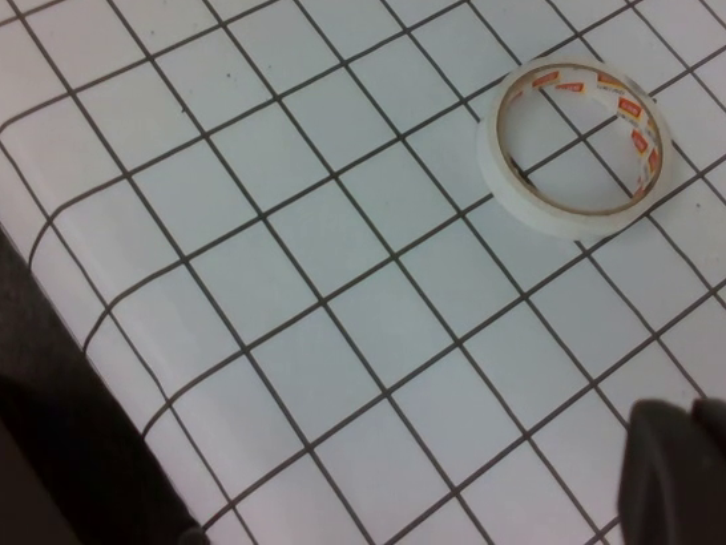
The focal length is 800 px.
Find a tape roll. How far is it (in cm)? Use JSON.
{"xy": [589, 79], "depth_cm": 39.7}
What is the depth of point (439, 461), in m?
0.330
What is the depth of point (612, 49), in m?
0.422
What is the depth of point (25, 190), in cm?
35.2
